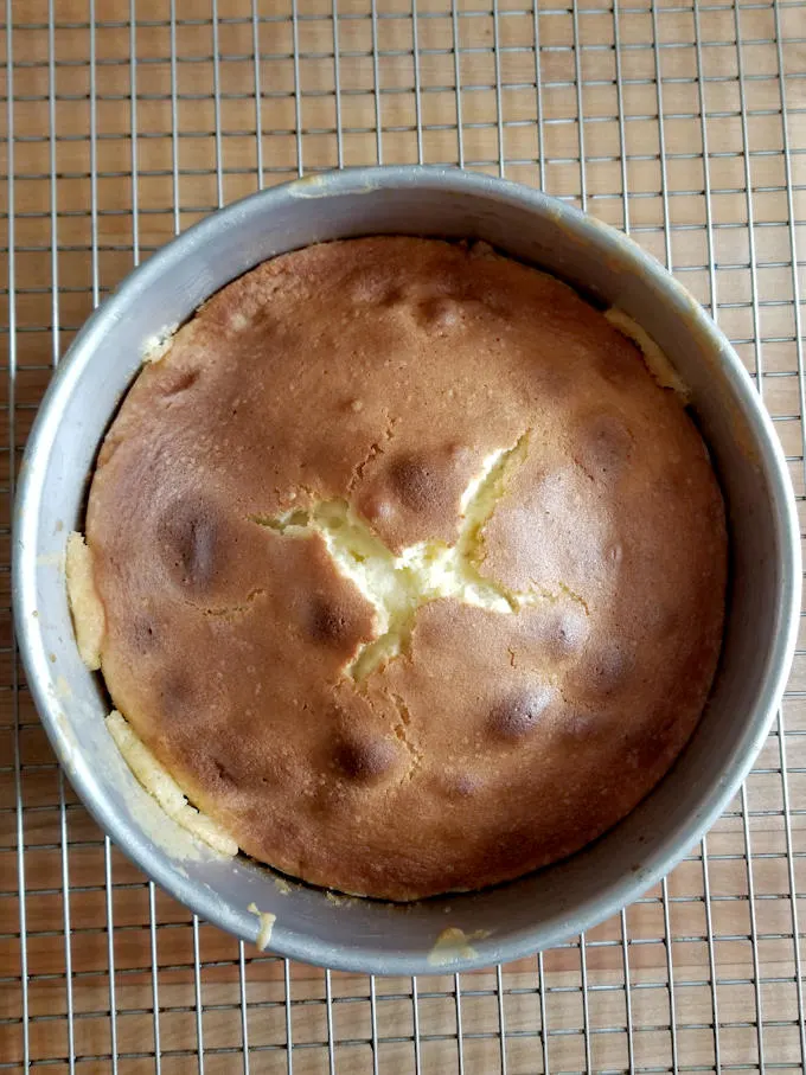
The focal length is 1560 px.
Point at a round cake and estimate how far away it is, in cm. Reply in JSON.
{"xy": [405, 564], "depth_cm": 44.4}
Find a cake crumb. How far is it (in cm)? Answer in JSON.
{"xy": [84, 601], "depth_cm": 46.8}
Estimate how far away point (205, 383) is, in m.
0.47
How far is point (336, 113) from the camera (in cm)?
52.3
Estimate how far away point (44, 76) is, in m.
0.53
